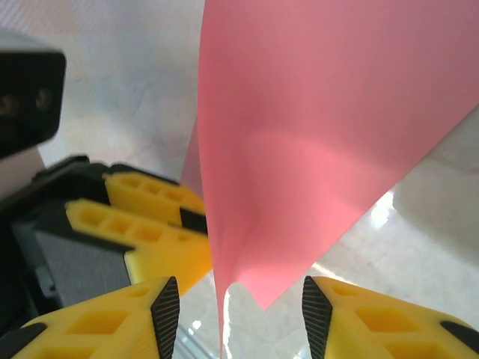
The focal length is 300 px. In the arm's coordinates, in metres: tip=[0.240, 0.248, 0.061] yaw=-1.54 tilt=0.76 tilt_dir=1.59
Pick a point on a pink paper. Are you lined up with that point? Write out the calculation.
Pink paper: pixel (326, 96)
Spot straight below the gripper: (324, 221)
Gap right in the picture ≈ -0.005 m
Gap up in the picture ≈ 0.052 m
Picture right, in the arm's axes = (cos(yaw), sin(yaw)) = (cos(-1.54), sin(-1.54)) = (0.031, -1.000)
Picture up, in the arm's axes = (-sin(yaw), cos(yaw)) = (1.000, 0.031)
Move = gap right × picture right + gap up × picture up = -0.005 × (0.031, -1.000) + 0.052 × (1.000, 0.031) = (0.052, 0.007) m
Goal = tip + move = (0.240, 0.248) + (0.052, 0.007) = (0.292, 0.255) m
Distance to move = √(0.052² + 0.007²) = 0.052 m
Lined up (within 0.02 m)? 0.052 ≥ 0.02, so no
